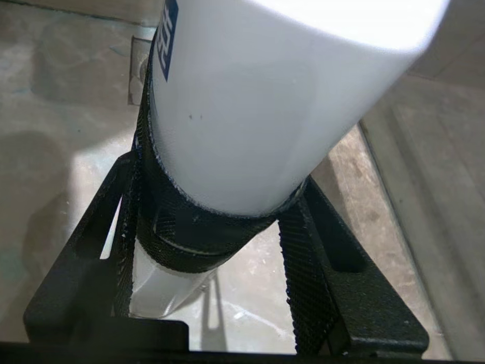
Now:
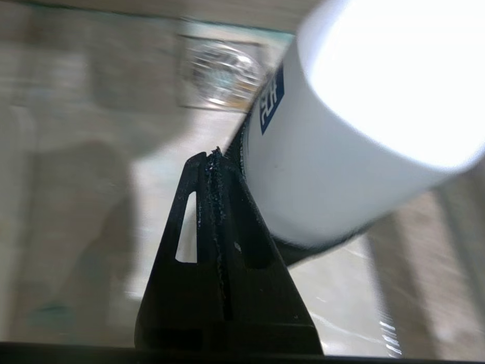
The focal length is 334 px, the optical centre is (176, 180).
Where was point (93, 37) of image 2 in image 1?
[43, 32]
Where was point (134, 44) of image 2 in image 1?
[86, 42]
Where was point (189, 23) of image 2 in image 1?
[145, 28]
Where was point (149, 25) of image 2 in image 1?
[103, 26]
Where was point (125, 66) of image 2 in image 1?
[73, 61]
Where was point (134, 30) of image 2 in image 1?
[87, 29]
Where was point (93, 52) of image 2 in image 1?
[40, 46]
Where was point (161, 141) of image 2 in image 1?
[106, 136]
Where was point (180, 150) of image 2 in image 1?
[126, 145]
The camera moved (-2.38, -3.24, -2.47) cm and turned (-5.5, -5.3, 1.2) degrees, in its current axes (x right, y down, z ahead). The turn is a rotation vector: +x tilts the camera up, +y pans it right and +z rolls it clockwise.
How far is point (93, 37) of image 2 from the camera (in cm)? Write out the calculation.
Same point in image 1: (43, 32)
Lens distortion: small
Corrected for the turn = (43, 32) rotated by (5.5, 5.3, -1.2) degrees = (69, 0)
Disparity in y = 0 - 37 = -37 px
Pixels from centre = 0 - 180 = -180 px
Depth = (focal length × move down - pixels from centre × move ahead) / disparity = (334 × (-3.24) - (-180) × (-2.47)) / (-37) = (-1082.16 - 444.6) / (-37) = -1526.76 / (-37) = 41.3 cm
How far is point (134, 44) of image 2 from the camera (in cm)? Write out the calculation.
Same point in image 1: (86, 42)
Lens distortion: small
Corrected for the turn = (86, 42) rotated by (5.5, 5.3, -1.2) degrees = (112, 8)
Disparity in y = 8 - 44 = -36 px
Pixels from centre = 8 - 180 = -172 px
Depth = (focal length × move down - pixels from centre × move ahead) / disparity = (334 × (-3.24) - (-172) × (-2.47)) / (-36) = (-1082.16 - 424.84) / (-36) = -1507 / (-36) = 41.9 cm
